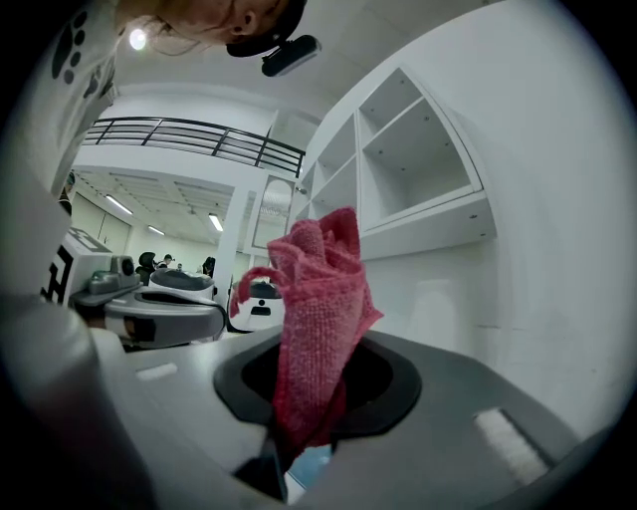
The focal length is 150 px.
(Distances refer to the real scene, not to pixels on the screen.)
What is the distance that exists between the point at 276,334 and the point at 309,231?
2.52 inches

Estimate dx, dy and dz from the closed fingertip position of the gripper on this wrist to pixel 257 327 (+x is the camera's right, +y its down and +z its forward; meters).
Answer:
(-0.529, 0.591, 1.027)

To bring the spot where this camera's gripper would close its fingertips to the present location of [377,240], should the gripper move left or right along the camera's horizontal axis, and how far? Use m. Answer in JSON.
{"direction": "right", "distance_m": 0.158}

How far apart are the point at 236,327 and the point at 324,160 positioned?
140.0 centimetres

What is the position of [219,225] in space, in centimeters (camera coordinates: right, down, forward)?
(-278.5, -68.9, 365.5)

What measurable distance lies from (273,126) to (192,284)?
407.3 cm

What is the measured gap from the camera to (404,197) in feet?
1.667

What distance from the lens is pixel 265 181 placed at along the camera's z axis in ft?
3.277

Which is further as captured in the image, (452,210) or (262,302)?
(262,302)

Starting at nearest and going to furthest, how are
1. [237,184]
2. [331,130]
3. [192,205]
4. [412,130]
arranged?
[412,130]
[331,130]
[237,184]
[192,205]

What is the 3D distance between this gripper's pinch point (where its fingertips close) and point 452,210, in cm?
26.4

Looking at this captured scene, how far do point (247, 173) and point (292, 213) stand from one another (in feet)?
5.827

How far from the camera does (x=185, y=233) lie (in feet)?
14.206

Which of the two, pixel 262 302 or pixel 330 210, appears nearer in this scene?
pixel 330 210

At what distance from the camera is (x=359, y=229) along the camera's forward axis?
0.389 m

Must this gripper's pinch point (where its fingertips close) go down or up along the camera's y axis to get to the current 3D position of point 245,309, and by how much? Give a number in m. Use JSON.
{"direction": "down", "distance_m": 0.429}

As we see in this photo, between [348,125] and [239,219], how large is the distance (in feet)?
6.354

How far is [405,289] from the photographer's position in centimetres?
48.0

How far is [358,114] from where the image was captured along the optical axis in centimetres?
51.1

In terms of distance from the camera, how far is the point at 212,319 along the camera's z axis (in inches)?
4.50

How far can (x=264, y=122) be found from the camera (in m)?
2.899

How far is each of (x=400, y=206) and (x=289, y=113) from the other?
4210mm

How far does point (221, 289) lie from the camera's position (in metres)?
1.728

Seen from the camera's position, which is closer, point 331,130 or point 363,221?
point 363,221

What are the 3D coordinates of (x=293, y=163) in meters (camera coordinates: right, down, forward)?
(-0.568, -1.772, 2.802)

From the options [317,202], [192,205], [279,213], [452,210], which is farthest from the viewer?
[192,205]

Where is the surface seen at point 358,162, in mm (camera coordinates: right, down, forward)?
(125, -291, 450)
